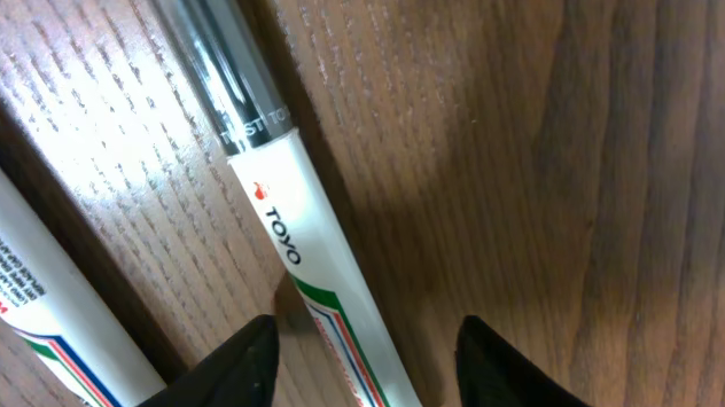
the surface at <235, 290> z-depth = 97 mm
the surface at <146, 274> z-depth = 93 mm
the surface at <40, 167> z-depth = 81 mm
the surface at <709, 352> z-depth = 126 mm
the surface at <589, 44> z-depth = 85 mm
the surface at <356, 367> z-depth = 93 mm
